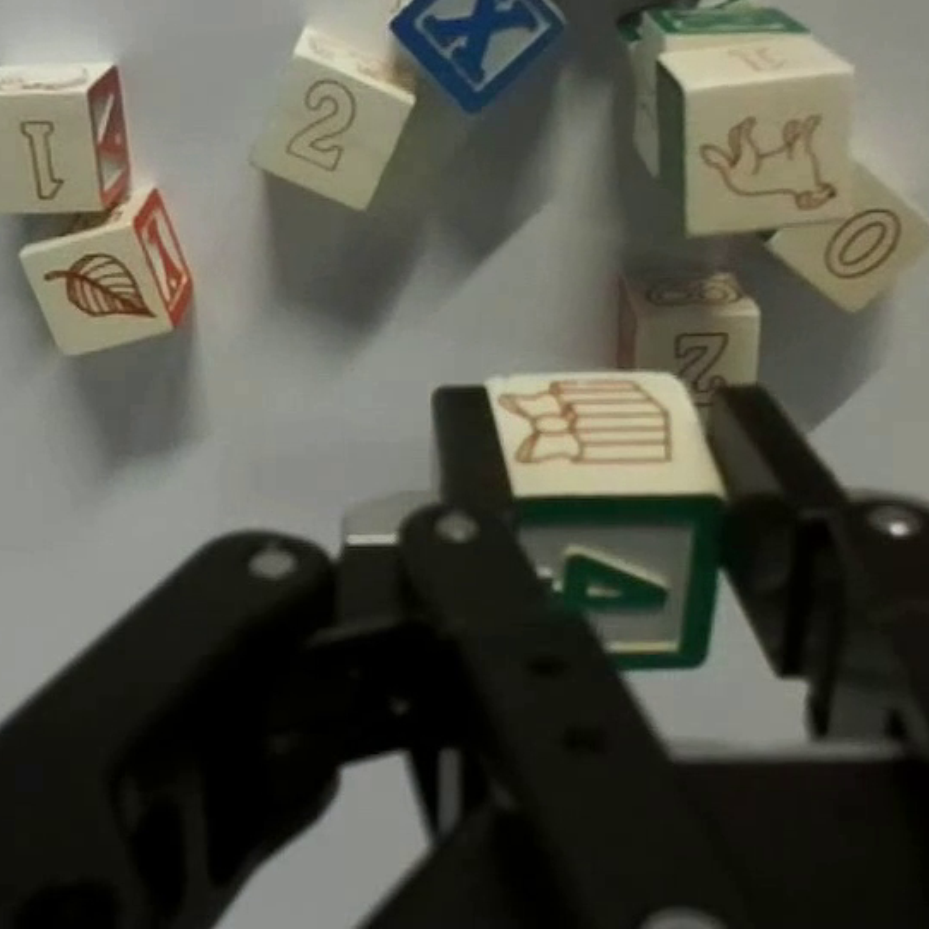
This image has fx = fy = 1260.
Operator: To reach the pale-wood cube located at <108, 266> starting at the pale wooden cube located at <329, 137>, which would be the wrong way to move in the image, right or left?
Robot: Right.
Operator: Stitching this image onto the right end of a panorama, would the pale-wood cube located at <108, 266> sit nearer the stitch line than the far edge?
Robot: Yes.
